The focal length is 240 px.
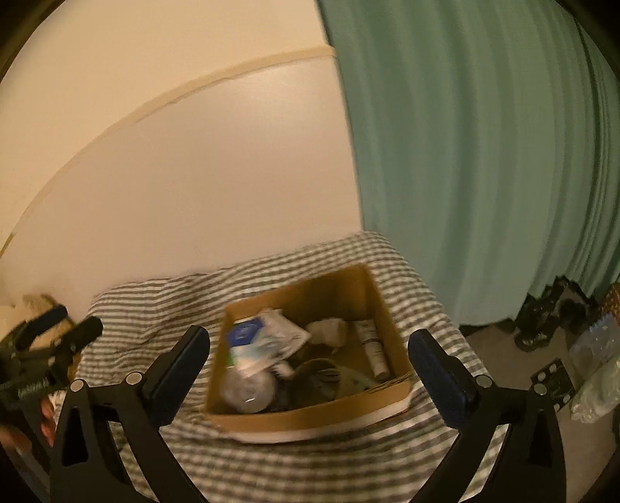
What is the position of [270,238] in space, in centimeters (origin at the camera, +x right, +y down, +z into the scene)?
(-8.9, -4.6, 52.0)

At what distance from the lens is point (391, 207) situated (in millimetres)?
544

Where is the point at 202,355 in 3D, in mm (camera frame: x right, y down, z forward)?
(-48, 43, 92)

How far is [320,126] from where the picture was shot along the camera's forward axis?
15.75 inches

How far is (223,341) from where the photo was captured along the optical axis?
0.941 ft

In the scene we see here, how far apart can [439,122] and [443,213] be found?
10.52 inches

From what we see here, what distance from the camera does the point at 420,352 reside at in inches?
3.52

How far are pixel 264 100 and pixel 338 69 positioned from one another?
15.1cm

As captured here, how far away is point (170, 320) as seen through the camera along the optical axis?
1.510 feet

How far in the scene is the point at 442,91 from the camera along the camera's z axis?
40.7 centimetres

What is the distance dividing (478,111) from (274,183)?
54.7cm

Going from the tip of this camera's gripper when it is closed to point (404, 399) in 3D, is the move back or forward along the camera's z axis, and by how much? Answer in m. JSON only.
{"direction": "forward", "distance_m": 0.059}

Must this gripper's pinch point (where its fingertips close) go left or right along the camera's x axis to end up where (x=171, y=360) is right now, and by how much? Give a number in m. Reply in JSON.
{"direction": "left", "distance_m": 0.053}

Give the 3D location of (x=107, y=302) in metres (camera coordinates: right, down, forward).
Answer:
(-0.540, 0.114, 0.457)

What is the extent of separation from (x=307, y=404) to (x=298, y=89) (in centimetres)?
50.3

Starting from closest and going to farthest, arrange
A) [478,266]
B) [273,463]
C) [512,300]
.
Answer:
[273,463], [478,266], [512,300]

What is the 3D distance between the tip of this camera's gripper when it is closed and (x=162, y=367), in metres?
0.08

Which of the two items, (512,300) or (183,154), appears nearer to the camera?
(183,154)

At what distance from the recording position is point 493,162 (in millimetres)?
483

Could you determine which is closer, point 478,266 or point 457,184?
point 457,184

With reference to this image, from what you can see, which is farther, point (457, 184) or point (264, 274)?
point (457, 184)

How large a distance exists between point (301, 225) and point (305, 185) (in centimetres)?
8.8

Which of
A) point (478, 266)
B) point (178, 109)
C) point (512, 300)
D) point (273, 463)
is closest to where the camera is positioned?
point (273, 463)

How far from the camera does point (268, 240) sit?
52.1 centimetres

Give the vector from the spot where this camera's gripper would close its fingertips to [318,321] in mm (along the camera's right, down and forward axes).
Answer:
(10, 57, 226)

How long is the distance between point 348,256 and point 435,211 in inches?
13.50

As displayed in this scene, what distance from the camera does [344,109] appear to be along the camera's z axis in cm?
38.4
